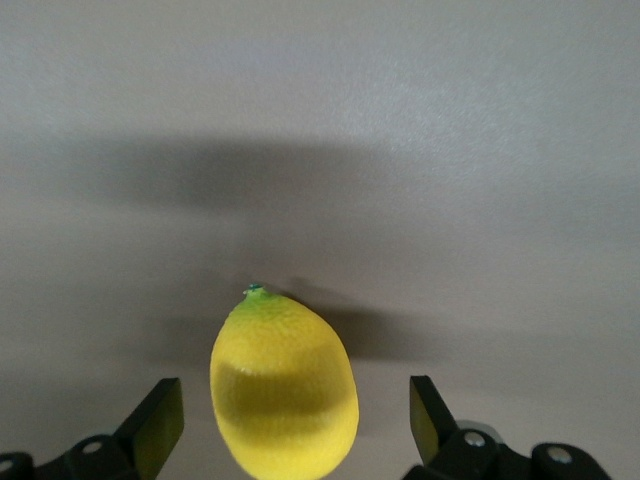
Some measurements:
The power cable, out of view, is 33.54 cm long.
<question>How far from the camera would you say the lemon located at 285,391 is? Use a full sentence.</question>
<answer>The z-distance from the camera to the lemon located at 285,391 is 15.2 centimetres.</answer>
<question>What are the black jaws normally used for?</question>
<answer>Gripping and picking up objects.</answer>
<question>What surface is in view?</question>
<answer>It is a plain, smooth greyish surface with shadows across it.</answer>
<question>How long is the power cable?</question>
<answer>The power cable is 33.54 cm long.</answer>
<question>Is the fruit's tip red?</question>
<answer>No, the fruit's tip is green.</answer>
